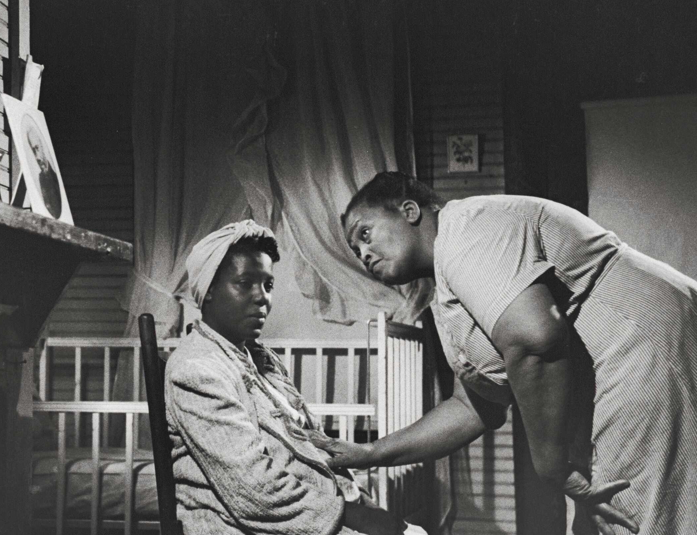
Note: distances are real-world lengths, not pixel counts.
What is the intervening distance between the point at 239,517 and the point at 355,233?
78cm

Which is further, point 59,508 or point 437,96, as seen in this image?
point 437,96

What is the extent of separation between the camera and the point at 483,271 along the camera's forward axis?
186cm

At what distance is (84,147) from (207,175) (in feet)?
2.58

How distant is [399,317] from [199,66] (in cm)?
168

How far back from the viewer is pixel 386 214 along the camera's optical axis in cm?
217

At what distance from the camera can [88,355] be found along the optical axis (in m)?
4.59

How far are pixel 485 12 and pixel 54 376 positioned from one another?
9.69ft

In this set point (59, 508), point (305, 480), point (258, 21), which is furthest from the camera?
point (258, 21)

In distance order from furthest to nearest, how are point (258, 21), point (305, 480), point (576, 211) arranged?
point (258, 21)
point (305, 480)
point (576, 211)

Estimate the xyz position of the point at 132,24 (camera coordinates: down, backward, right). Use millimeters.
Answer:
(-1311, -4594, -1168)

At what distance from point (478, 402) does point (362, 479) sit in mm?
1379

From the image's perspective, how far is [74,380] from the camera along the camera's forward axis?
458 cm

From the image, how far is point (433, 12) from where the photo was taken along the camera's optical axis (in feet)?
14.4

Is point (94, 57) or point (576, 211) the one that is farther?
point (94, 57)

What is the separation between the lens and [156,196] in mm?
4454

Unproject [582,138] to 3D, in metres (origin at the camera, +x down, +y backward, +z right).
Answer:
(-0.61, -4.08, 1.10)

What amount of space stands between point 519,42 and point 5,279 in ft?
9.70

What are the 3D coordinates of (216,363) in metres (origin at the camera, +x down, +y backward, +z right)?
(0.26, -2.35, -0.36)

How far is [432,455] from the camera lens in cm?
251

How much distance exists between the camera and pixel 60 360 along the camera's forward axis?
4583 millimetres

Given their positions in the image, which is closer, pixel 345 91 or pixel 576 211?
pixel 576 211

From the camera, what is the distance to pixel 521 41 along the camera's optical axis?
4.26 metres
